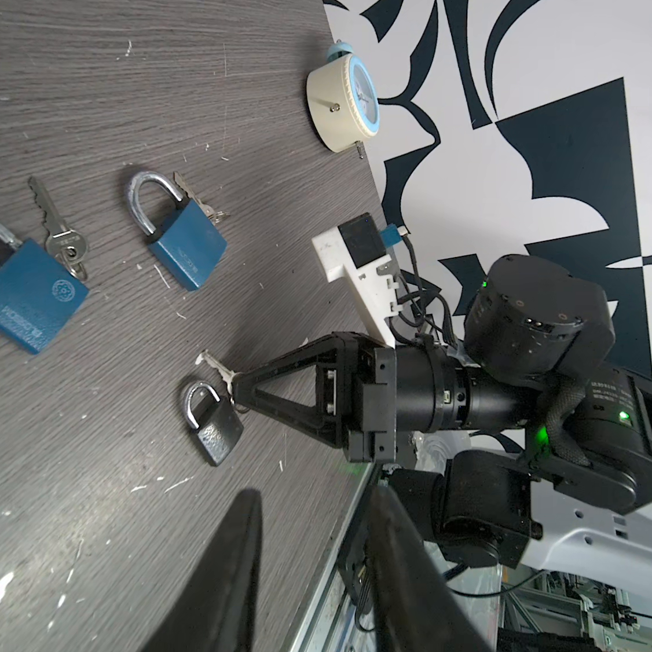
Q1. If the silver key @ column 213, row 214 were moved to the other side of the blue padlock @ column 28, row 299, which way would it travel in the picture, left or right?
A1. Left

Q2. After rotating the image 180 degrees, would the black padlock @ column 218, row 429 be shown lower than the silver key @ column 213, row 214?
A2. No

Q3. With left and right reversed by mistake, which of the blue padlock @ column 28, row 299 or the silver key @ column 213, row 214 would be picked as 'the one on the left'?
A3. The silver key

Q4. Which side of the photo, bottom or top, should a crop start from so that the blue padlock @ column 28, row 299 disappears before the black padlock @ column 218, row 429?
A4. Top

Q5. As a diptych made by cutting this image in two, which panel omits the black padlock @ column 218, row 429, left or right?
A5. Right

